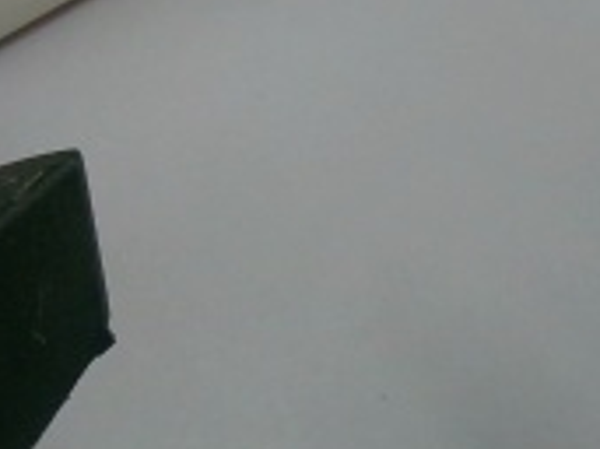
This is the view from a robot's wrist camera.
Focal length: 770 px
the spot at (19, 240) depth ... 8.0 centimetres.
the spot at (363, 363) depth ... 19.8 centimetres.
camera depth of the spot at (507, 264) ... 20.7 centimetres.
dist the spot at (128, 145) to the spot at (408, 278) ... 12.6 centimetres.
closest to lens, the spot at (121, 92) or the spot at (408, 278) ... The spot at (408, 278).
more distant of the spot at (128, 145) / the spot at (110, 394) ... The spot at (128, 145).
